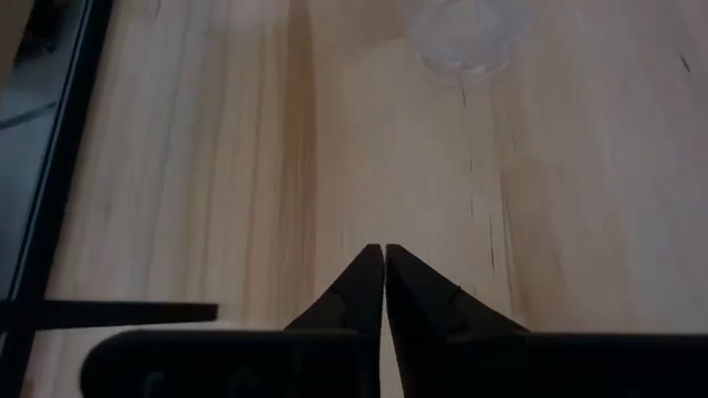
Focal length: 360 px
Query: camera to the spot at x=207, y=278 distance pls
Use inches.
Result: 9.7 in.
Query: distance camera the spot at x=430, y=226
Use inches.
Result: 7.7 in.
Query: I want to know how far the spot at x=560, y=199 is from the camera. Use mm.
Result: 173 mm.
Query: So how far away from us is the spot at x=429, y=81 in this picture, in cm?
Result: 21.8 cm.
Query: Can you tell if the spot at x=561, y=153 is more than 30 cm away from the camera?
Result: No.
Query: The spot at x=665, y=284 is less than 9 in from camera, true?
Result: Yes.
